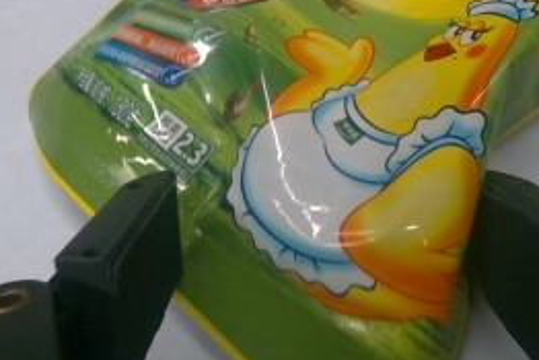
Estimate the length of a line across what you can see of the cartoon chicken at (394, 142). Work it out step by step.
True size ≈ 4.6 cm
Opposite edges: (271, 106), (479, 167)
Size in the image = √((479 − 271)² + (167 − 106)²) = 217 px
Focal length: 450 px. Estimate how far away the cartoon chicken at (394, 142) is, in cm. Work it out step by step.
Distance = focal length × true size / size in the image = 450 × 4.6 / 217 = 9.5 cm
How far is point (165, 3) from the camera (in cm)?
12.7
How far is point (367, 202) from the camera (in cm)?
8.8
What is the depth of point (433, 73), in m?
0.10
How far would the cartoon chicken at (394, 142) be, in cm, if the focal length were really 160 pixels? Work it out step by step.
Distance = focal length × true size / size in the image = 160 × 4.6 / 217 = 3.4 cm
